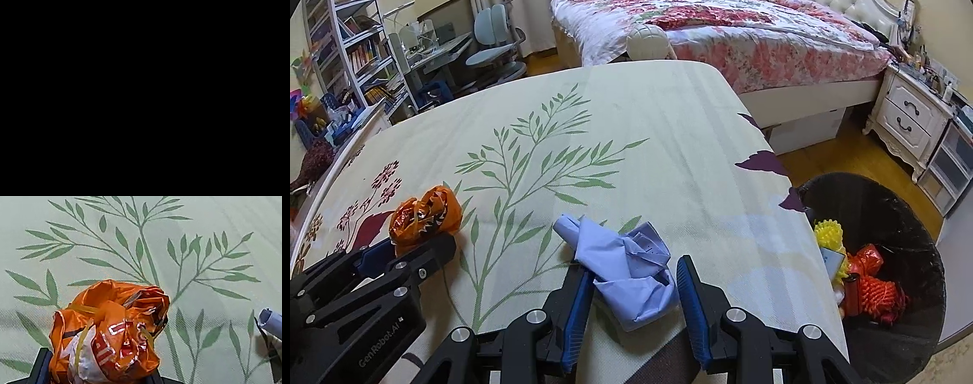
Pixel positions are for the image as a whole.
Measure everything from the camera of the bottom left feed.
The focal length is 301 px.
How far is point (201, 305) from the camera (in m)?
0.163
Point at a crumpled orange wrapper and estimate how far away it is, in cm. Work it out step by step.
Position in the image: (108, 344)
Edge pixels: (52, 355), (153, 374)
Size in pixels = √((153 − 52)² + (374 − 355)²) = 103 px
Actual size ≈ 3.2 cm
Distance from the camera = focal length × actual size ÷ size in pixels = 301 × 3.2 ÷ 103 = 9.4 cm
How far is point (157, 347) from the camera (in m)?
0.144
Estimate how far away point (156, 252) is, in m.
0.192
